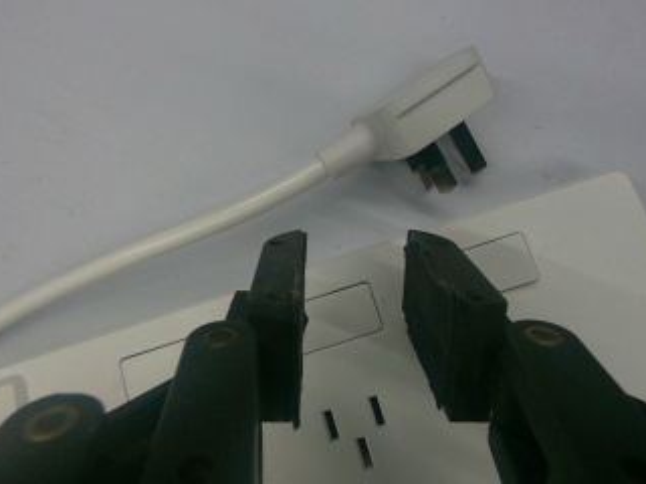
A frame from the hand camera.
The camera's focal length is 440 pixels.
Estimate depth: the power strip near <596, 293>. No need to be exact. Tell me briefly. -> The distance between the lens and the power strip near <596, 293> is 11 centimetres.
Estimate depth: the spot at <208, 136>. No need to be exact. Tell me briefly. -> The distance between the lens and the spot at <208, 136> is 16 centimetres.
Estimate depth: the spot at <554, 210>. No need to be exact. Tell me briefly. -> The distance between the lens and the spot at <554, 210> is 12 centimetres.
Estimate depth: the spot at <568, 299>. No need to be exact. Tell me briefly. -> The distance between the lens and the spot at <568, 299> is 11 centimetres.
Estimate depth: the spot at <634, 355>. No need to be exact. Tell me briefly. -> The distance between the lens and the spot at <634, 355> is 11 centimetres.
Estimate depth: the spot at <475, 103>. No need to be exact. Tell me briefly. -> The distance between the lens and the spot at <475, 103> is 12 centimetres.
